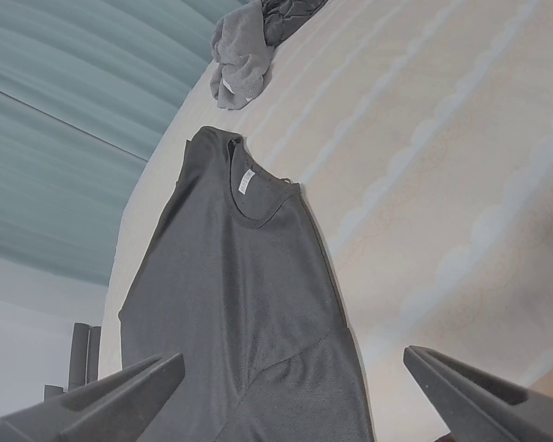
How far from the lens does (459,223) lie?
11.5 centimetres

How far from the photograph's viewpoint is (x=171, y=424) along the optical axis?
0.249 meters

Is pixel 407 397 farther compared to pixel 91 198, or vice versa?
pixel 91 198

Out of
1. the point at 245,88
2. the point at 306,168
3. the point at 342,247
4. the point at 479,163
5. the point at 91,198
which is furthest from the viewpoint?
the point at 91,198

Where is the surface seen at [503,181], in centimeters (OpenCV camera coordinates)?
(12.7, -2.4, 10.1)

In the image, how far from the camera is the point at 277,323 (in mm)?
184

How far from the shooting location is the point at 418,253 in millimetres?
128

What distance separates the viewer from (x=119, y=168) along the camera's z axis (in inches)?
63.16

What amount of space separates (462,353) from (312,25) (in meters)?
0.503

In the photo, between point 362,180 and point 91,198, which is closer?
point 362,180

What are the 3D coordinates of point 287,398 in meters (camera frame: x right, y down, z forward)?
(0.007, 0.128, 0.146)

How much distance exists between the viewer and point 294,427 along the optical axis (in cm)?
13.3

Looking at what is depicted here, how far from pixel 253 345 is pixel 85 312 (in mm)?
2699

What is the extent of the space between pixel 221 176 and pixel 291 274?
223 millimetres

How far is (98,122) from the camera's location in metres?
1.334

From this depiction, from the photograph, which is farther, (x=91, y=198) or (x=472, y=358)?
(x=91, y=198)

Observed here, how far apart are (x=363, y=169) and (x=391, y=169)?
0.024 m

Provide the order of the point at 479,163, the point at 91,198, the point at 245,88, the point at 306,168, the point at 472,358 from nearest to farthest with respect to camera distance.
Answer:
the point at 472,358
the point at 479,163
the point at 306,168
the point at 245,88
the point at 91,198

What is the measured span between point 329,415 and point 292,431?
3.5 centimetres

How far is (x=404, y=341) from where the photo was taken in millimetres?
116

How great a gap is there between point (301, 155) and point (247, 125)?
0.560ft

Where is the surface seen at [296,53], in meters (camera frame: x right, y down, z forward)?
(0.032, -0.284, 0.357)

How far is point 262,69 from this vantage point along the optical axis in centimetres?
38.7
